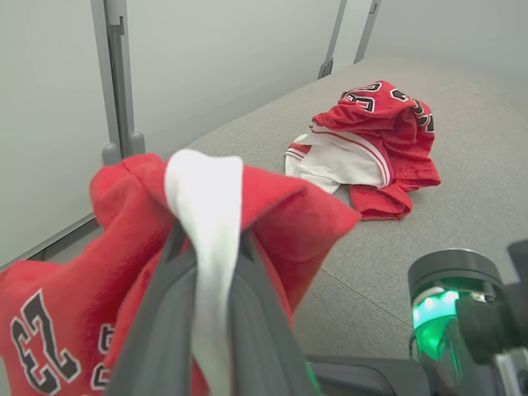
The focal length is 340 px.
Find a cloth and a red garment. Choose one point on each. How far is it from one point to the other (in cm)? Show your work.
Cloth: pixel (364, 148), depth ≈ 45.0 cm
Red garment: pixel (376, 114), depth ≈ 41.4 cm
Difference in the image plane ≈ 3.9 cm
Depth difference = 45.0 - 41.4 = 3.6 cm
Distance = √(difference in the image plane² + depth difference²) = √(3.9² + 3.6²) = 5.3 cm
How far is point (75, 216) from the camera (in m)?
0.782
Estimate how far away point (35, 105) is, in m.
0.598
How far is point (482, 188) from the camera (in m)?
0.498
